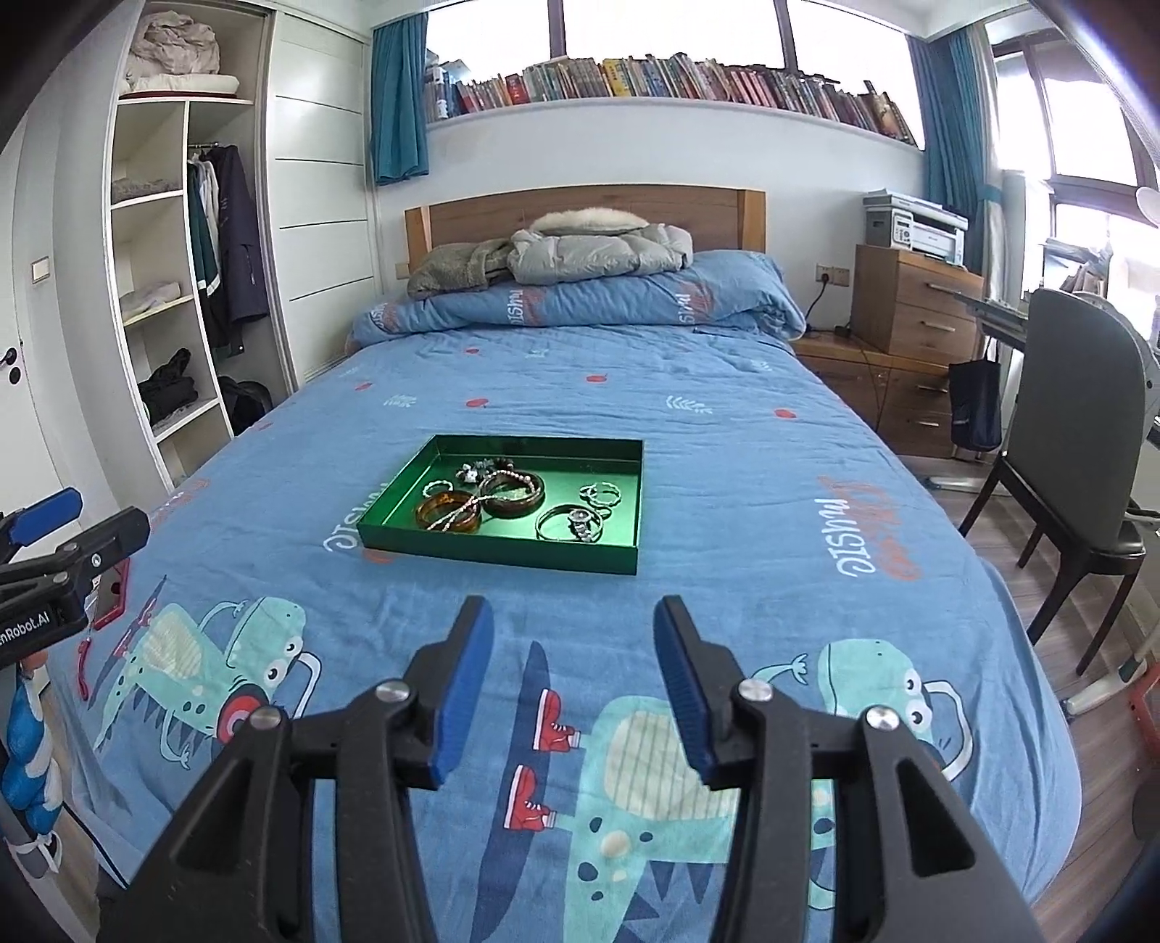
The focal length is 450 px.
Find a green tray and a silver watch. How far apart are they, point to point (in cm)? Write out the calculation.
Green tray: at (501, 552), depth ≈ 42.2 cm
Silver watch: at (575, 523), depth ≈ 46.9 cm
Difference across the image ≈ 7.5 cm
Depth difference = 46.9 - 42.2 = 4.7 cm
Total distance = sqrt(difference across the image^2 + depth difference^2) = sqrt(7.5^2 + 4.7^2) = 8.9 cm
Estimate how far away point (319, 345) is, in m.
1.540
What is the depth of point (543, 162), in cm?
151.6
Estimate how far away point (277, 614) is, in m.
0.375
